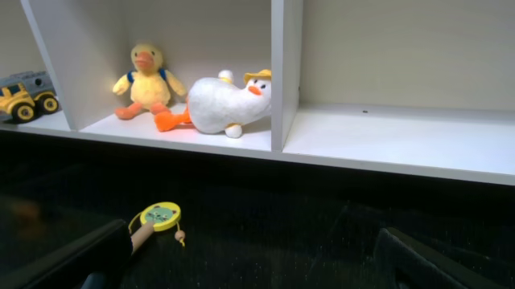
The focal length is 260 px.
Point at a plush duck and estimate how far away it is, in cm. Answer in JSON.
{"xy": [226, 107], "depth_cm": 34.0}
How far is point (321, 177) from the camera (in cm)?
41.9
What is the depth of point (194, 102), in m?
0.350
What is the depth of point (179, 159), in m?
0.485
